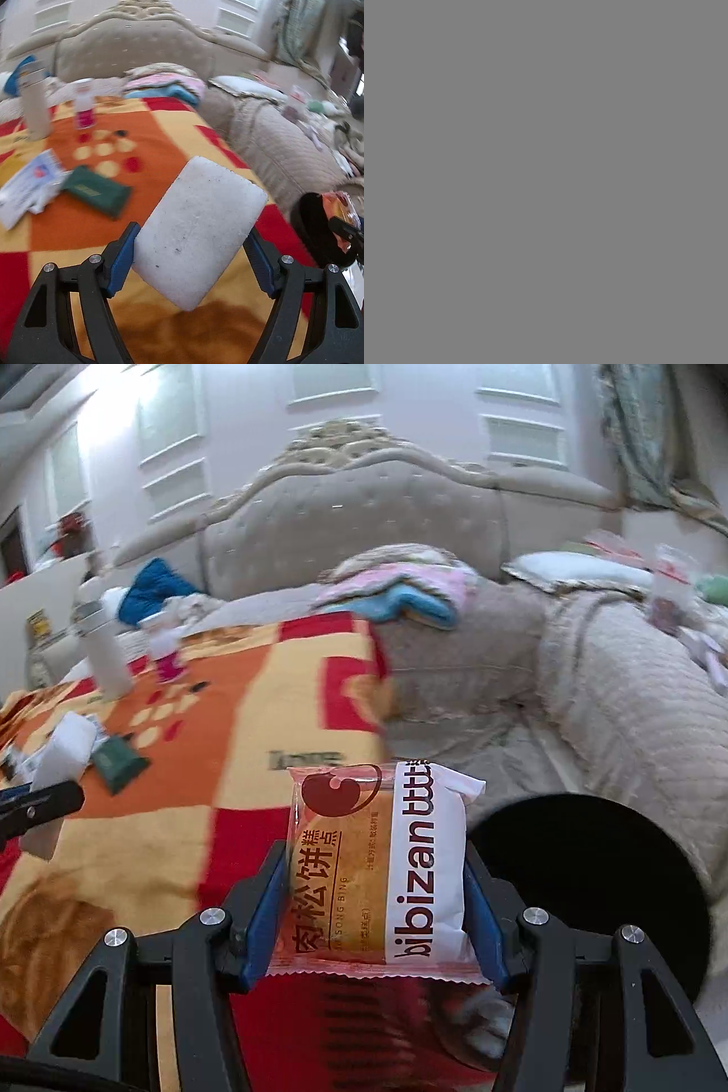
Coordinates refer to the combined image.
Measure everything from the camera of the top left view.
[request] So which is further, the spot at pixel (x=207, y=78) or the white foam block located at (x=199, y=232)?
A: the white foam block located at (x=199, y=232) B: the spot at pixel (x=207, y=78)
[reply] B: the spot at pixel (x=207, y=78)
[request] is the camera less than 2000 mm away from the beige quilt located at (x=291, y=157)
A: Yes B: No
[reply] A: Yes
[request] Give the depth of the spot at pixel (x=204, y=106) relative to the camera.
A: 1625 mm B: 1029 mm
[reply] B: 1029 mm
